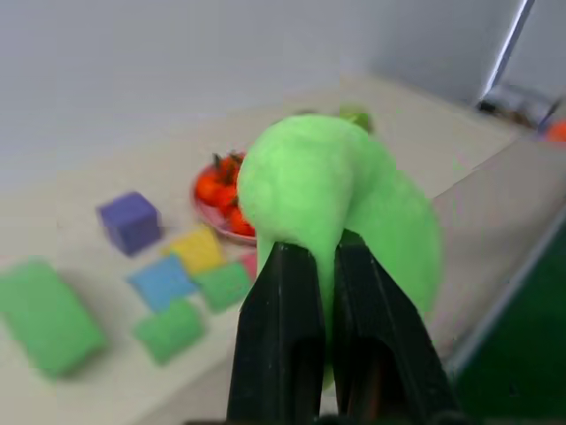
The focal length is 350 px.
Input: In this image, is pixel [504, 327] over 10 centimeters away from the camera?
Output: Yes.
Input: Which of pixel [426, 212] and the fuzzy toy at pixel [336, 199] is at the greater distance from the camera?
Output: pixel [426, 212]
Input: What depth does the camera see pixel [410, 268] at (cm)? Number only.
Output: 11.6
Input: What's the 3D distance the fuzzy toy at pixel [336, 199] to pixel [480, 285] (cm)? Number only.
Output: 35.5
